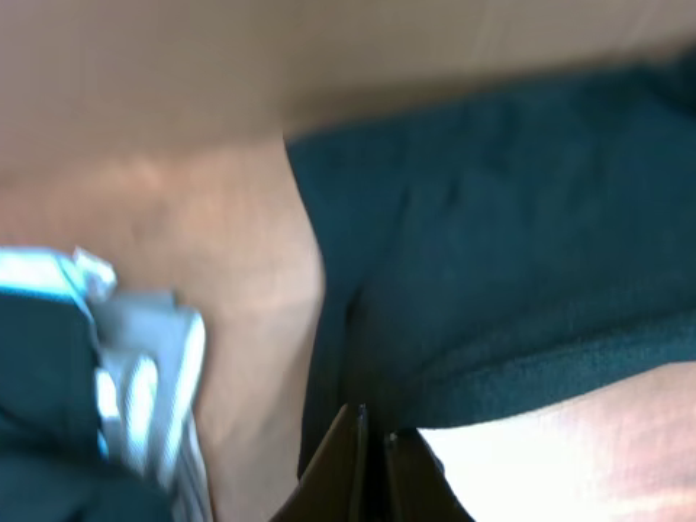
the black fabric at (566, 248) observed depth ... 0.385 metres
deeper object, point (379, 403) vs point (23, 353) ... point (379, 403)
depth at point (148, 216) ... 0.442 metres
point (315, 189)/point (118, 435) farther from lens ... point (315, 189)
